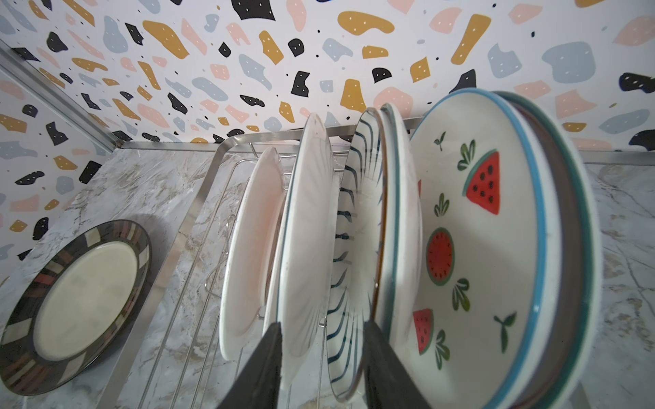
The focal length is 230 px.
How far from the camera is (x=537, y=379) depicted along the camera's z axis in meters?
0.086

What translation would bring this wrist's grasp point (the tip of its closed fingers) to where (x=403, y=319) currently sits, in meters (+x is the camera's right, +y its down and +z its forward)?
(0.033, -0.006, -0.001)

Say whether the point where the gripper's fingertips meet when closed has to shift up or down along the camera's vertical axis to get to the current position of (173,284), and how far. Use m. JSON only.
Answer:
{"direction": "down", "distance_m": 0.060}

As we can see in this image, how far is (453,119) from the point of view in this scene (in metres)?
0.165

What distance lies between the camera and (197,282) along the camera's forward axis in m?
0.331

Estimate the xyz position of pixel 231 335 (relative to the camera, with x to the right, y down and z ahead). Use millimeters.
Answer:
(-60, 82, 151)

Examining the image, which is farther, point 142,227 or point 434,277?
point 142,227

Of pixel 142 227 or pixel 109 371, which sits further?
pixel 142 227

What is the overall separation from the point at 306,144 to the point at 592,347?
0.457 ft

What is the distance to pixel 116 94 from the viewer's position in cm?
46.7

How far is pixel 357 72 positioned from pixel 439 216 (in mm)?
238

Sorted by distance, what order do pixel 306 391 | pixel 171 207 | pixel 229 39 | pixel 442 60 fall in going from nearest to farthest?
pixel 306 391, pixel 442 60, pixel 229 39, pixel 171 207

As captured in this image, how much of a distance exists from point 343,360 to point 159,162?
0.532 metres

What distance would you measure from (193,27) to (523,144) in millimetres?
410

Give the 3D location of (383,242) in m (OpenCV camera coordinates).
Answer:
(0.026, 0.015, 0.096)

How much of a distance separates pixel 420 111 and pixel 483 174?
24.9cm

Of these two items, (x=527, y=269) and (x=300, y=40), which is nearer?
(x=527, y=269)

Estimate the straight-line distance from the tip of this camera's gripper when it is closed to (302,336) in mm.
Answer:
39

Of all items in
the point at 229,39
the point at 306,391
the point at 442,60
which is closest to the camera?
the point at 306,391

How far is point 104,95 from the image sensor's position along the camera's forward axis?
0.477 meters

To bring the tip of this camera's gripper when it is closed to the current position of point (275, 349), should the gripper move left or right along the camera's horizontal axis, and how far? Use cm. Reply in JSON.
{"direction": "left", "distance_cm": 1.7}

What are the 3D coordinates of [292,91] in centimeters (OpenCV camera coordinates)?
(-5.0, -17.0, 37.4)

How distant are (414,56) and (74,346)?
0.574 meters

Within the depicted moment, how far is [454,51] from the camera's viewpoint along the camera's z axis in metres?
0.276

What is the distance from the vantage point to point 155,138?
56.0 centimetres

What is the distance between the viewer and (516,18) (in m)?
0.239

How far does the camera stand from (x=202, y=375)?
0.269m
